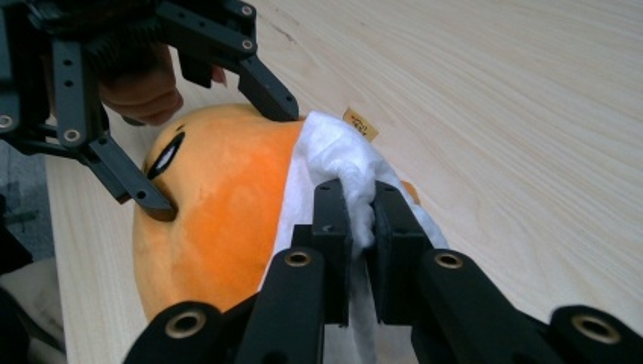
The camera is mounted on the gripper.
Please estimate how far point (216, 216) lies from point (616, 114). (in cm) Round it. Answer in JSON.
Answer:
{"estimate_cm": 30}
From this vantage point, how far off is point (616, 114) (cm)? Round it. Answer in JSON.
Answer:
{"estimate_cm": 25}
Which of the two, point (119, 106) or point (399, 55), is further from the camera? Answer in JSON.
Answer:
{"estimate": "point (399, 55)"}
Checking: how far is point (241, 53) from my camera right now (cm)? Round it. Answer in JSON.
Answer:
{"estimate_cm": 16}
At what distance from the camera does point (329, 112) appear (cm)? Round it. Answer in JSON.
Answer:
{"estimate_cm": 28}
